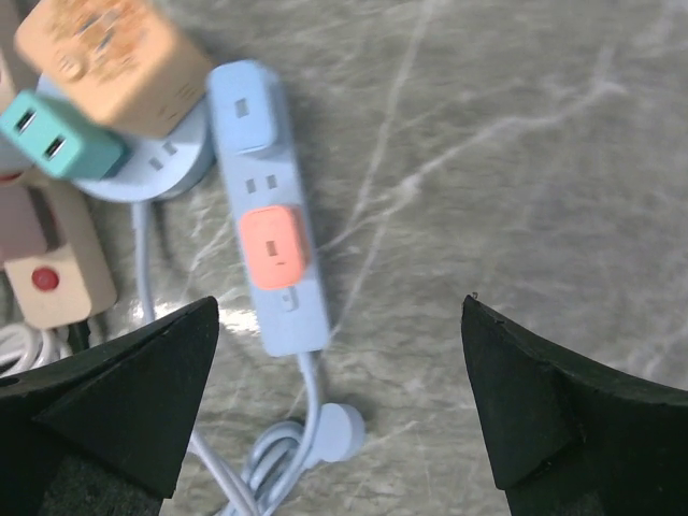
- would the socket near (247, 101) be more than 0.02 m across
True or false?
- True.
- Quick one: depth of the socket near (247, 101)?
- 0.204 m.
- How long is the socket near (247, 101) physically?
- 0.171 m.
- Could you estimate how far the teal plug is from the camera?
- 0.202 m.
